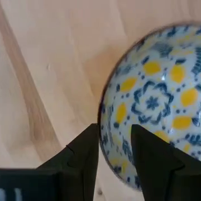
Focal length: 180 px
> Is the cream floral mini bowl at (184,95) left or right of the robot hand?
right
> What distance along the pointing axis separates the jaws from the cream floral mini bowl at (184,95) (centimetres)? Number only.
6.0
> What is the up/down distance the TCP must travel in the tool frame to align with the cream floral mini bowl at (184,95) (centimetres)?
0.6 up
